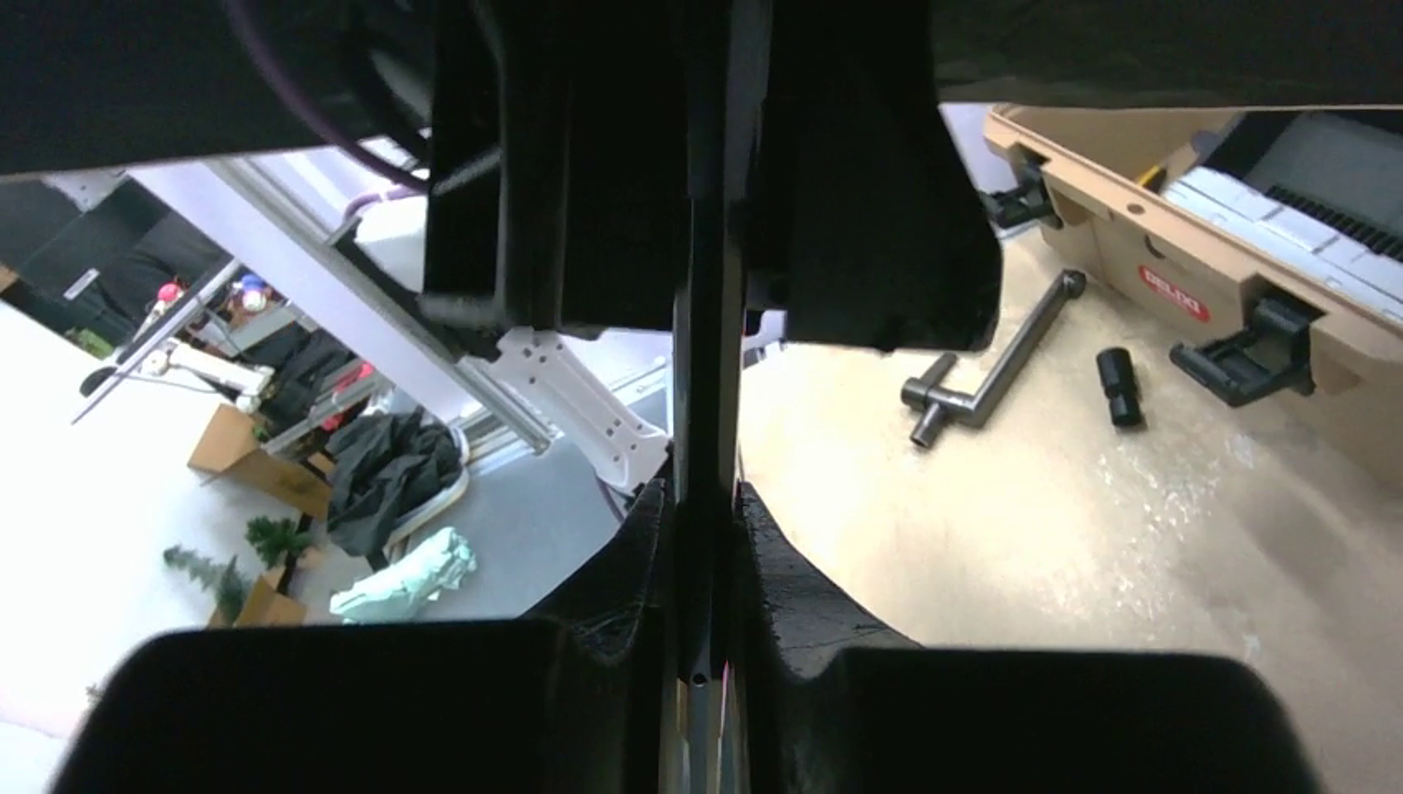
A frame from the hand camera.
To place the small dark cylinder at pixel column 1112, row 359 at the cloth at pixel column 396, row 455, the robot would have to move it horizontally to the left in the image.
Judged by distance to the camera, the cloth at pixel column 396, row 455 versus the small dark cylinder is farther.
